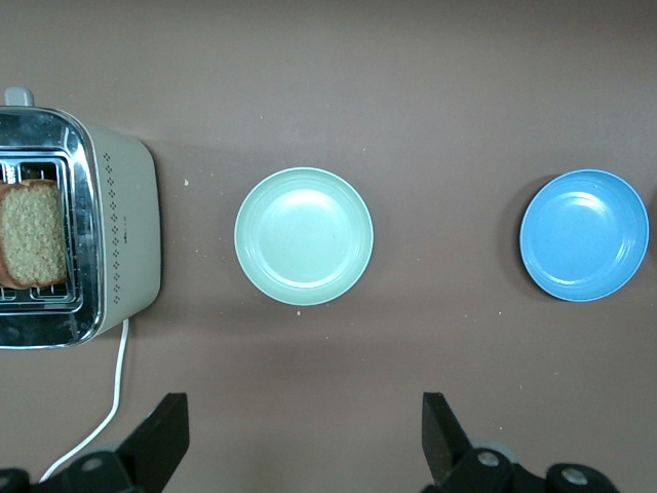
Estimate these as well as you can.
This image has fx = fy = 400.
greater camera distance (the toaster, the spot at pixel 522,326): The spot at pixel 522,326
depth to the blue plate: 606 mm
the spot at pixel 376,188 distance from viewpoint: 593 mm
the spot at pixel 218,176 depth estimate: 580 mm
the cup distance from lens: Not found
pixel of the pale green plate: 305,236
